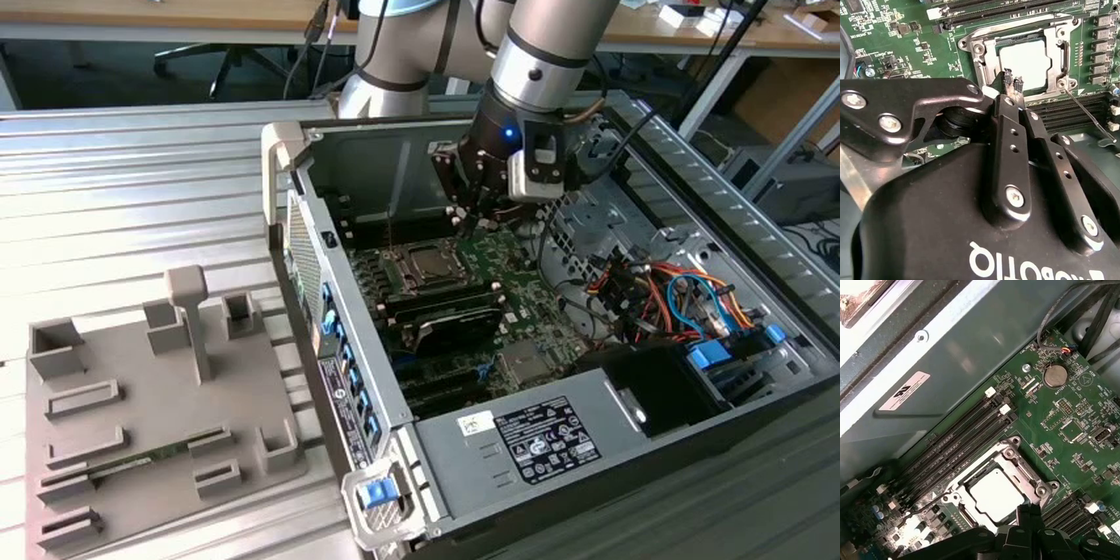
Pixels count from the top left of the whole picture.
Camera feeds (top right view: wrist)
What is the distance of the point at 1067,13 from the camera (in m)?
0.18

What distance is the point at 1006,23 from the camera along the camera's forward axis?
0.18 metres

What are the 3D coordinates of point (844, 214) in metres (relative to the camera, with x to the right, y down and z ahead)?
(-0.136, 0.075, 0.236)

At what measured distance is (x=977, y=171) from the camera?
8.1 centimetres

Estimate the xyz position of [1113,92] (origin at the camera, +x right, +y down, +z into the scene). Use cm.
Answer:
(12.7, -4.5, 21.4)

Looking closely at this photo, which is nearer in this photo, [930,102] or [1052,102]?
[930,102]

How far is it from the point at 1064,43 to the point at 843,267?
0.26 m

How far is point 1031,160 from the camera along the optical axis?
0.11 m

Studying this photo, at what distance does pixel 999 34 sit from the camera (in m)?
0.18

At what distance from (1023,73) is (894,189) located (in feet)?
0.55

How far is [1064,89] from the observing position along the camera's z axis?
0.21 metres

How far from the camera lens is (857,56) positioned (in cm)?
19.7

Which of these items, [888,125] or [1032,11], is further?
[1032,11]

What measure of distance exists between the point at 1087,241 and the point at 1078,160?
0.179ft

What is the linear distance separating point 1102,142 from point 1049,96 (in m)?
0.08

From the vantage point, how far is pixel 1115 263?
0.08 metres
